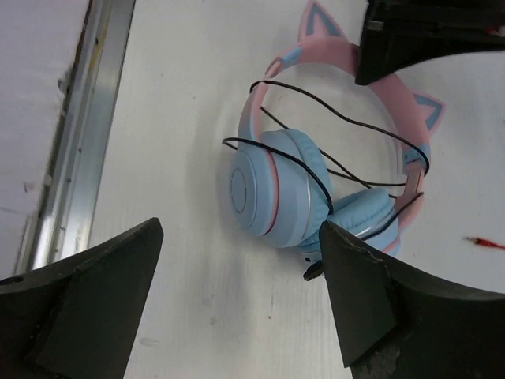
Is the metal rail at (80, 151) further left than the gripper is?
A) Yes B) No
A) Yes
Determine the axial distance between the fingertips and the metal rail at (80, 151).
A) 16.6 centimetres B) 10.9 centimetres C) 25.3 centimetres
B) 10.9 centimetres
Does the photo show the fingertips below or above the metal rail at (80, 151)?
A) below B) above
A) below
